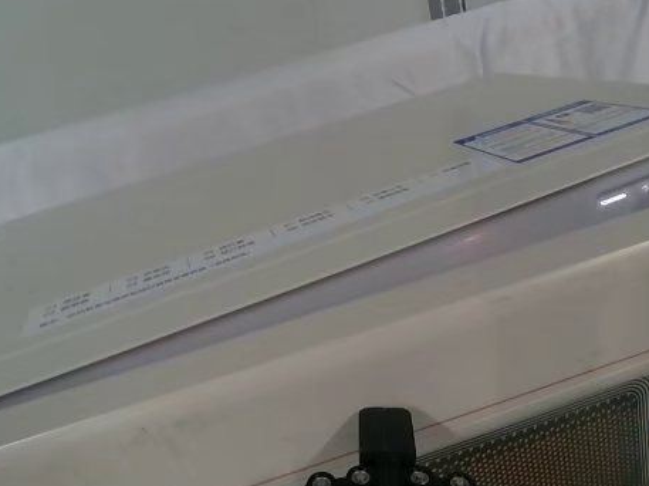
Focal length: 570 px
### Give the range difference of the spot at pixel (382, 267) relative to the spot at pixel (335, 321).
About 1.2 inches further away.

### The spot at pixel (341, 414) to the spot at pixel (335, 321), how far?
1.1 inches or so.

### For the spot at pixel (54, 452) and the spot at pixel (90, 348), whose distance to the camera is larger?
The spot at pixel (90, 348), it's more distant.

